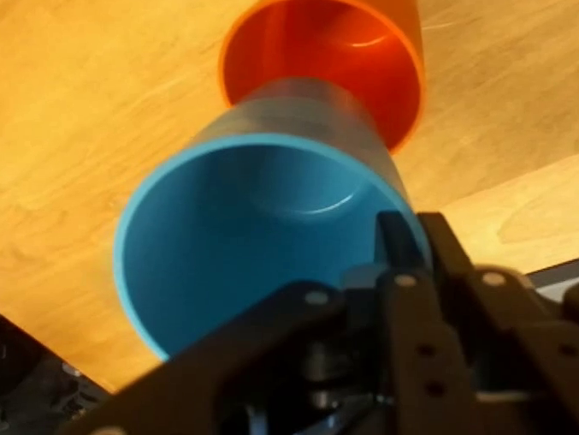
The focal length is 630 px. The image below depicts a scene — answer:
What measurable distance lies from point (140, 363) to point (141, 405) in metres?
0.503

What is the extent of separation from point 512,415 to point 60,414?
207.1 centimetres

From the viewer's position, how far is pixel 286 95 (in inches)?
7.09

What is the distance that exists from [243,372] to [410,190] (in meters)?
0.266

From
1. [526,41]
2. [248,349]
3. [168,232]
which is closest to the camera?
[248,349]

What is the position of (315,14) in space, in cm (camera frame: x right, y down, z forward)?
(1.2, -9.2, 28.1)

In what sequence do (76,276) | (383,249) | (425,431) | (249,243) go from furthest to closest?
(76,276) > (249,243) > (383,249) > (425,431)

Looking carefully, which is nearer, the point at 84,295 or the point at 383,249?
the point at 383,249

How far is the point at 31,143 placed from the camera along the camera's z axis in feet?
1.331

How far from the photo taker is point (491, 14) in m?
0.271

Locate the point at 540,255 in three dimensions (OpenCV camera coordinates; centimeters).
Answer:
(14.5, 2.2, 36.1)

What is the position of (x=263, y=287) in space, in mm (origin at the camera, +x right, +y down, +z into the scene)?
(-8, 22, 199)

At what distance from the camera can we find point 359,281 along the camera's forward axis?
0.455 ft

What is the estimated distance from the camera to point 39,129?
1.294ft

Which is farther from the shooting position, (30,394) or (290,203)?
(30,394)

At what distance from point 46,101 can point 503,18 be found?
0.262 metres

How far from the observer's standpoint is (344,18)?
284mm

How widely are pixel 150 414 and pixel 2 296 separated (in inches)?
20.26

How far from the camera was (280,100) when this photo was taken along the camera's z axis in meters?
0.171

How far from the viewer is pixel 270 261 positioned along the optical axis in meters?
0.207

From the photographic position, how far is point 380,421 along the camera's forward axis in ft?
0.300

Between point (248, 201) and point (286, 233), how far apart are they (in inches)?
0.69

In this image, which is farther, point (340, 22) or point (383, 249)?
point (340, 22)
